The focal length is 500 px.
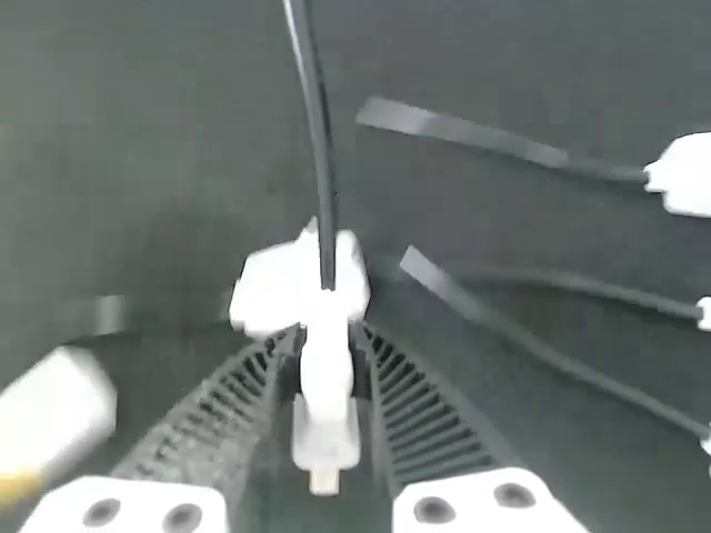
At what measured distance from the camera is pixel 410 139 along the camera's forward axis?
0.764ft

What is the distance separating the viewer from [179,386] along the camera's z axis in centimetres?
21.7

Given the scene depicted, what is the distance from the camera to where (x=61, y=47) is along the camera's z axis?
282 millimetres

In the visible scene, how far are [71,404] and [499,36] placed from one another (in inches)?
10.13

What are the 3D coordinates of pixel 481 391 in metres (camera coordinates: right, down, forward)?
(0.052, 0.052, 0.199)

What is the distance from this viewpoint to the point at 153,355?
0.731 feet

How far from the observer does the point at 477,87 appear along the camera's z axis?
23.5 centimetres

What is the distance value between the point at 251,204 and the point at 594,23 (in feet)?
0.592

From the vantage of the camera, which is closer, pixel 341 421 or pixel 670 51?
pixel 341 421

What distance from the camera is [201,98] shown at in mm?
258

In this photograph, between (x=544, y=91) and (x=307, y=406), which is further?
(x=544, y=91)

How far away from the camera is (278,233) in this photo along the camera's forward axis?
0.230 m

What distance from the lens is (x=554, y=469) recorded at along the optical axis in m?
0.188

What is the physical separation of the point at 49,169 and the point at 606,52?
0.903 feet

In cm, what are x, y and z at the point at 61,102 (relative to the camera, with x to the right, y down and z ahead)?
(-15.3, -8.3, 27.0)

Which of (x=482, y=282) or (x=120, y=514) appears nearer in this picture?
(x=120, y=514)

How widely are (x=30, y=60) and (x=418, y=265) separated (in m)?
0.247

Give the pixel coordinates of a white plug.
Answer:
(311, 294)
